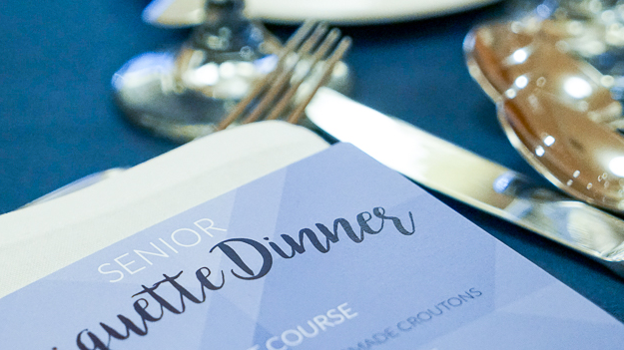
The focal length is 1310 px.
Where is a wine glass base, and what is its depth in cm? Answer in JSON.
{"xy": [184, 94], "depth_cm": 38.1}
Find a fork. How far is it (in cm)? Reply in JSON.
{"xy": [293, 77], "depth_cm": 37.5}
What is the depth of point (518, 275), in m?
0.280
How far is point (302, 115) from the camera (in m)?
0.354
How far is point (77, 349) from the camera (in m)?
0.269
